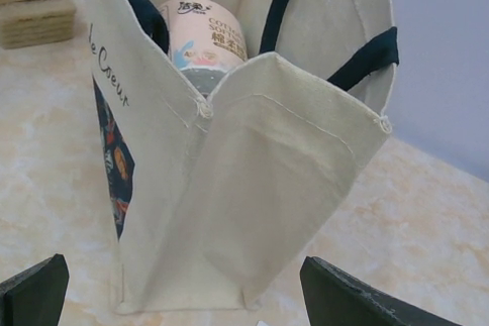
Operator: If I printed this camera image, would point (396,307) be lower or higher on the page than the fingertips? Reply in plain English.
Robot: In the camera image, point (396,307) appears lower than the fingertips.
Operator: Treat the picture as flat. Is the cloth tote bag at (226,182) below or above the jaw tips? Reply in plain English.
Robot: In the picture, the cloth tote bag at (226,182) is above the jaw tips.
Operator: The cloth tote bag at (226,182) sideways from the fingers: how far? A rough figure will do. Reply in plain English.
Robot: That's 27mm right.
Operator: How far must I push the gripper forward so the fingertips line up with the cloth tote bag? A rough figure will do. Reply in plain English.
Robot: 116mm from the fingertips.
